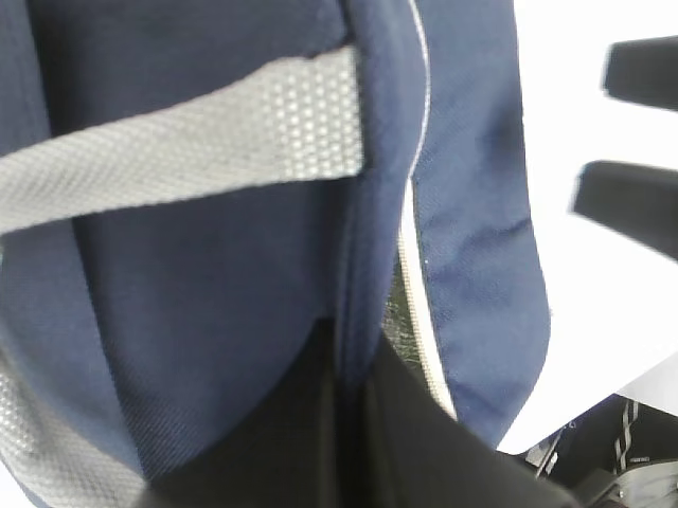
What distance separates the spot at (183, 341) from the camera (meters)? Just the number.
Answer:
0.128
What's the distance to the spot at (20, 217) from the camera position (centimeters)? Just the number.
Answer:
10.7
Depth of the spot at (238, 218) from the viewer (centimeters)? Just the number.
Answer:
12.4
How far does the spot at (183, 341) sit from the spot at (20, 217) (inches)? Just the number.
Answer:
1.8
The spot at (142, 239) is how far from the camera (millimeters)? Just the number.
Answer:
122
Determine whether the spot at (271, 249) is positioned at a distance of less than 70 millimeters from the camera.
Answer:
no
